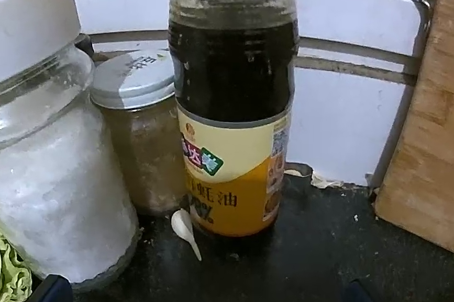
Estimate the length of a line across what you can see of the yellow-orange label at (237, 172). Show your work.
True size ≈ 5.2 cm
Opposite edges: (186, 170), (283, 175)
Size in the image = √((283 - 186)² + (175 - 170)²) = 97 px
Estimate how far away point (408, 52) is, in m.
0.16
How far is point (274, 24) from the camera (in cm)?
11.2
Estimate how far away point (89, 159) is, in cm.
14.0
